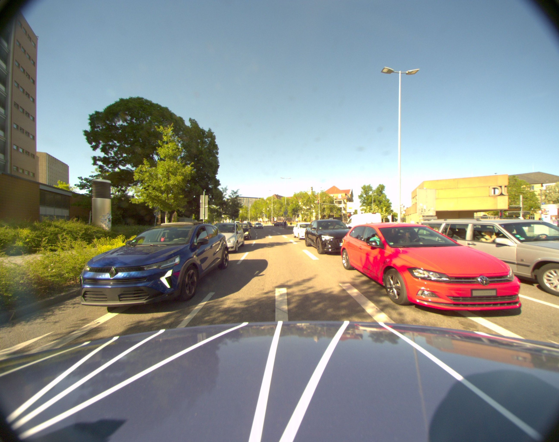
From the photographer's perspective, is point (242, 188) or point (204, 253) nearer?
point (204, 253)

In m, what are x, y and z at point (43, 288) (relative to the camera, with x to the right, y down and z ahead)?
(-5.06, 1.39, 4.18)

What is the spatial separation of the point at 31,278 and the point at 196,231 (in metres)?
3.37

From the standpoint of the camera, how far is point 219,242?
6.24 metres

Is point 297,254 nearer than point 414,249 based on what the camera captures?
No

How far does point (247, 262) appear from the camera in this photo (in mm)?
8443

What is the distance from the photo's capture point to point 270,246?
13.4 m

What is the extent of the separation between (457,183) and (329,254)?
105 ft

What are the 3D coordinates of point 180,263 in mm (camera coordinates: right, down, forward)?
(-1951, 787, 3810)

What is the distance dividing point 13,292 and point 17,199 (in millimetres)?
20176

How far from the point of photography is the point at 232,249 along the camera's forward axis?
9.66m

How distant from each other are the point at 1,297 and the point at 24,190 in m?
20.6

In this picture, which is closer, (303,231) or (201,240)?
(201,240)

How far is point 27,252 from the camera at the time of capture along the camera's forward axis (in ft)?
29.2

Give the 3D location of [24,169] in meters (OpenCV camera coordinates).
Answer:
(-46.33, -9.58, 35.46)

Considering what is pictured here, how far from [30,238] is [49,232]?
0.99 meters

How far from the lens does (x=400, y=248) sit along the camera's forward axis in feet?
15.8

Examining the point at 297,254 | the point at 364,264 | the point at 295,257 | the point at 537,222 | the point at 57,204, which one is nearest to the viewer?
the point at 364,264

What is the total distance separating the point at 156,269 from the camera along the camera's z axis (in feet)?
11.0

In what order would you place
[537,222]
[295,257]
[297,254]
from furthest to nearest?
[537,222], [297,254], [295,257]

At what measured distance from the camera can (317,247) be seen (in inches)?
366

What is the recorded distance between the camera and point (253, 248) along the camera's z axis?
1238 cm

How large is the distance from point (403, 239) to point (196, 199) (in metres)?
35.7
